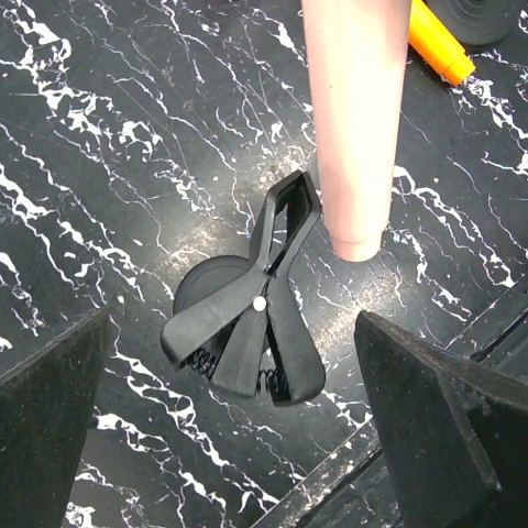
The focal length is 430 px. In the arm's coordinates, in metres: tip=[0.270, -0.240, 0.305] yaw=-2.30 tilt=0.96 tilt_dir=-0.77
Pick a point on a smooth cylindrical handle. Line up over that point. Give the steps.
Smooth cylindrical handle: pixel (356, 37)
Going straight down, the gripper lands at: (231, 320)
Gap right in the picture ≈ 0.036 m
Gap up in the picture ≈ 0.084 m
Picture right, in the arm's axes = (cos(yaw), sin(yaw)) = (cos(-2.30), sin(-2.30)) = (-0.666, -0.746)
Picture up, in the arm's axes = (-sin(yaw), cos(yaw)) = (0.746, -0.666)
Move = gap right × picture right + gap up × picture up = 0.036 × (-0.666, -0.746) + 0.084 × (0.746, -0.666) = (0.039, -0.083) m
Goal = tip + move = (0.270, -0.240) + (0.039, -0.083) = (0.309, -0.323) m
Length of the move = √(0.039² + (-0.083)²) = 0.092 m
Lined up to begin with (within 0.02 m)? 0.092 ≥ 0.02, so no
